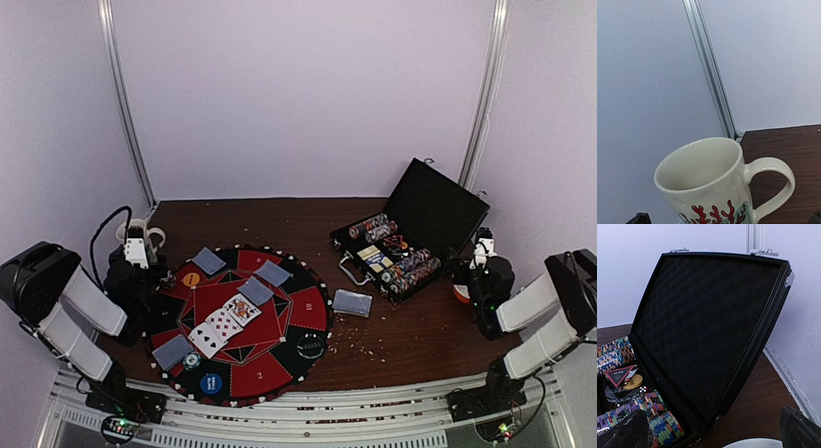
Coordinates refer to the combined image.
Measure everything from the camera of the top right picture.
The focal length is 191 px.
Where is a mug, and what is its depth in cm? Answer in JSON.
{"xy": [711, 198], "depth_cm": 15.0}
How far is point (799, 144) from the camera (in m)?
0.405
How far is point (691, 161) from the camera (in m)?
0.222
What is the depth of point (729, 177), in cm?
15.4
